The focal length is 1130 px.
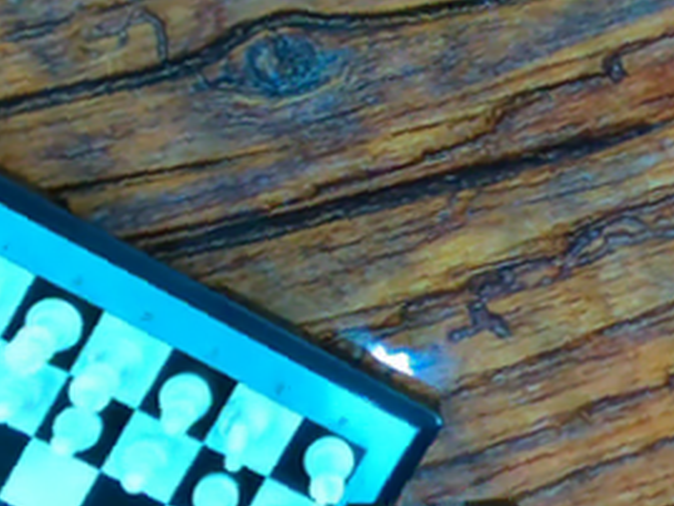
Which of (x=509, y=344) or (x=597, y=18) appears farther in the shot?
(x=509, y=344)

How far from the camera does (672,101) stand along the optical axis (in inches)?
13.65

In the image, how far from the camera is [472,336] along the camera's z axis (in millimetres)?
364

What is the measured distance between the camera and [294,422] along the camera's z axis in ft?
1.16

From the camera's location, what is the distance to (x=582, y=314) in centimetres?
36.1

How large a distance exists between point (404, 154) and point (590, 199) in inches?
2.39

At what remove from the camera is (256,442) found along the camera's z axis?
0.35 meters

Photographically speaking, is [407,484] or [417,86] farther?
[407,484]

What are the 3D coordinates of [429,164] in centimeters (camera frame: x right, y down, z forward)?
(2.9, -2.8, 35.3)

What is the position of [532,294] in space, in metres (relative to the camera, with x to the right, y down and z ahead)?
(0.063, 0.013, 0.360)

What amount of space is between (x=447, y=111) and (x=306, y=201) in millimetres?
52

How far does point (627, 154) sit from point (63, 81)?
17.5 centimetres

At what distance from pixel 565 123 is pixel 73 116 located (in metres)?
0.15

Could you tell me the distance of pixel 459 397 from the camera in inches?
14.48

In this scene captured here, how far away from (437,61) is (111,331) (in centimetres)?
12.8

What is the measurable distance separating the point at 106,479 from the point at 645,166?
194 mm

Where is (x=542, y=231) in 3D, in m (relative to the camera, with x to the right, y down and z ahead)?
(0.065, -0.007, 0.356)

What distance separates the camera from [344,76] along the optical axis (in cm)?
34.8

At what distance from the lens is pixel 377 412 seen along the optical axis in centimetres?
35.4

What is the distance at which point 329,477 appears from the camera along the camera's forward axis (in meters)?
0.35
